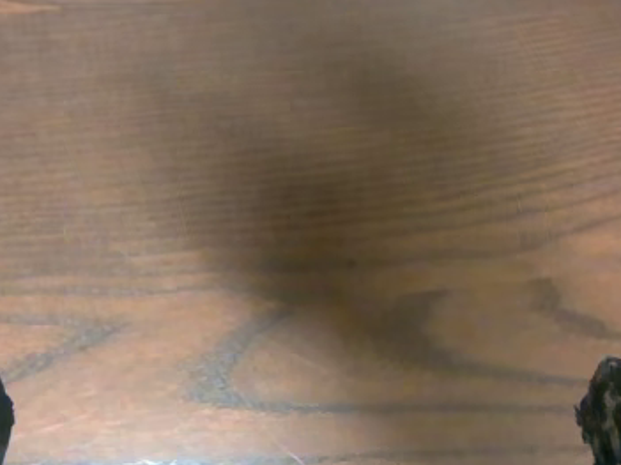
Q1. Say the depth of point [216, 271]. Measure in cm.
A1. 28.3

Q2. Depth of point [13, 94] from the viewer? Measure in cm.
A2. 29.7

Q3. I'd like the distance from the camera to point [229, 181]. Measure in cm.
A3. 29.6

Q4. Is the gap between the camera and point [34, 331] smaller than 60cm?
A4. Yes.

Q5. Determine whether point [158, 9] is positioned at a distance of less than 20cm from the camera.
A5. No.

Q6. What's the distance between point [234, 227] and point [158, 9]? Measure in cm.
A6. 13.6

